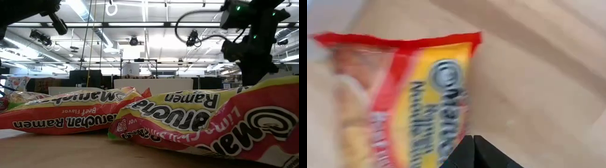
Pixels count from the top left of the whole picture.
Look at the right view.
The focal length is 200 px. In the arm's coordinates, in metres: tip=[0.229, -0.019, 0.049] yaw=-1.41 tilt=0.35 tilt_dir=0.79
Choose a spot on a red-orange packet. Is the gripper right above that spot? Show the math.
Red-orange packet: at (403, 102)
Where the gripper would land: (482, 125)
Offset right in the image: about -0.064 m
Offset up in the image: about 0.020 m
Image right, in the arm's axes = (cos(yaw), sin(yaw)) = (cos(-1.41), sin(-1.41)) = (0.160, -0.987)
Image up, in the arm's axes = (-sin(yaw), cos(yaw)) = (0.987, 0.160)
Move = offset right * image right + offset up * image up = -0.064 * (0.160, -0.987) + 0.020 * (0.987, 0.160) = (0.009, 0.066) m
Target = tip + move = (0.229, -0.019) + (0.009, 0.066) = (0.238, 0.047) m
Length of the move = sqrt(0.009^2 + 0.066^2) = 0.067 m
Lined up (within 0.02 m)? 0.067 >= 0.02, so no
